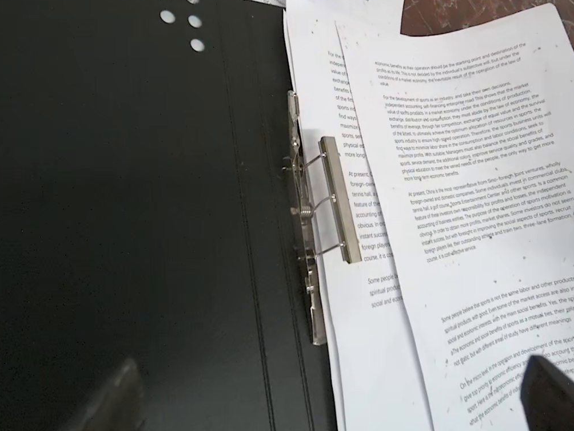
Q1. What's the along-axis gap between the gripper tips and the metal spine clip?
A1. 12.4 cm.

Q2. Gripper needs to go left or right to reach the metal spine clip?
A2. Left.

